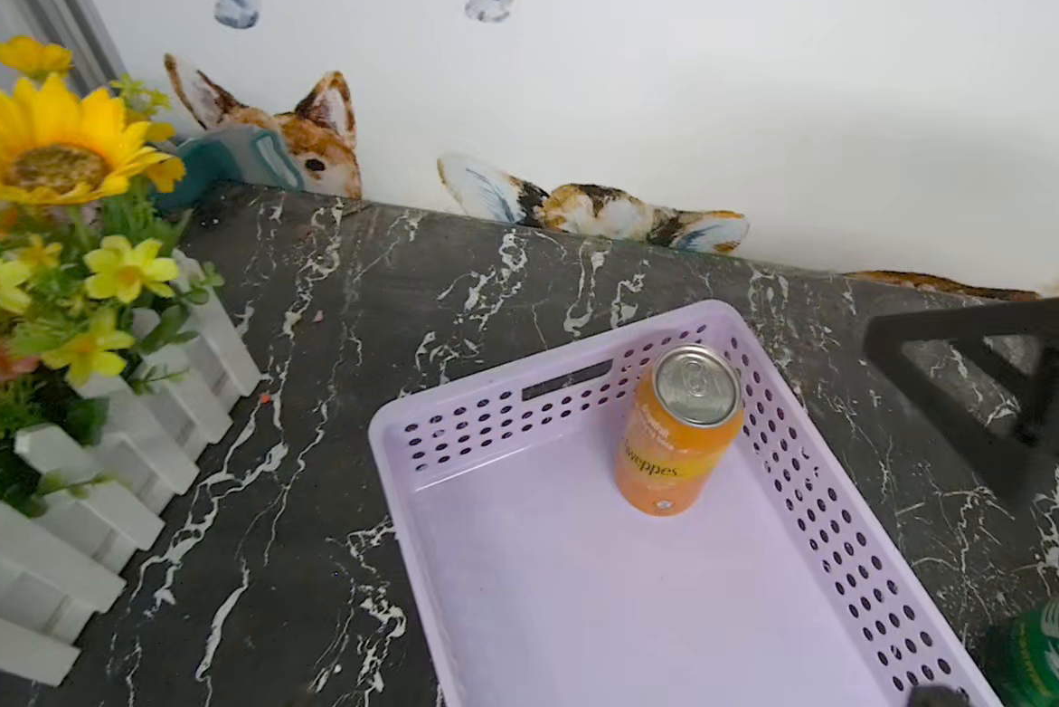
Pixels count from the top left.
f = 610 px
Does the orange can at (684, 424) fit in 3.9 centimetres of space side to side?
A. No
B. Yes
A
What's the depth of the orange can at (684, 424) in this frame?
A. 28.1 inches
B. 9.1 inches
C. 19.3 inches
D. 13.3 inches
D
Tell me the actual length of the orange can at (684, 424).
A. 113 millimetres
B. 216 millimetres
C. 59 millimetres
A
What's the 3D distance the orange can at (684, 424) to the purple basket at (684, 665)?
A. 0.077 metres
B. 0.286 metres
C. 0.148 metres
C
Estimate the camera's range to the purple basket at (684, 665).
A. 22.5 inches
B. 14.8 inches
B
